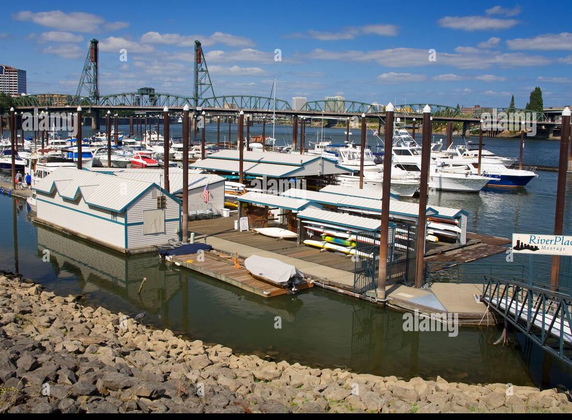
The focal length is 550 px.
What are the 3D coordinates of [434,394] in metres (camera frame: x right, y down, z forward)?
(3.31, 4.11, 12.19)

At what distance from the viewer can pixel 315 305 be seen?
64.8 feet

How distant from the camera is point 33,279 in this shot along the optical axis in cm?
2254

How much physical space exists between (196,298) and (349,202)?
10.3 m

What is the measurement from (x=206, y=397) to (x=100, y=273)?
1394 centimetres

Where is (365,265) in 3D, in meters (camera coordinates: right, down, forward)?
(2.92, 2.03, 20.12)

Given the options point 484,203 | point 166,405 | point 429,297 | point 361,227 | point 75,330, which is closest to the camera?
point 166,405

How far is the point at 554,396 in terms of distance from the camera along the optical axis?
1218cm

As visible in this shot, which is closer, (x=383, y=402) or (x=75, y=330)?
(x=383, y=402)

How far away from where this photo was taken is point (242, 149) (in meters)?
37.3

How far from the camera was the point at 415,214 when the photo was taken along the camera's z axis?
999 inches

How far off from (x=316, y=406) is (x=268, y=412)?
983mm

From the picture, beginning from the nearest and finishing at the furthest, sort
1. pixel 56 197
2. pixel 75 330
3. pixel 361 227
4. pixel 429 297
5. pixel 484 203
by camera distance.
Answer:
1. pixel 75 330
2. pixel 429 297
3. pixel 361 227
4. pixel 56 197
5. pixel 484 203

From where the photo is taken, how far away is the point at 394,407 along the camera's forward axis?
37.3 ft

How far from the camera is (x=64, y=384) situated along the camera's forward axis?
1119cm

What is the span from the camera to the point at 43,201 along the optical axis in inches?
1284

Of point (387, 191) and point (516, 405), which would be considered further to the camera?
point (387, 191)

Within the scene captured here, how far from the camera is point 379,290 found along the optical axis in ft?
63.1

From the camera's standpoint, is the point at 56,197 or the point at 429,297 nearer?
the point at 429,297

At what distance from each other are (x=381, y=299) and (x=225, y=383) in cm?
825

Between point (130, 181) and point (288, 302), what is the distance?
11.8m

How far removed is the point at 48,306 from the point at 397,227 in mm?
12883

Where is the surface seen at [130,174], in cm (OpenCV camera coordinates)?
(-1045, -238, 3647)
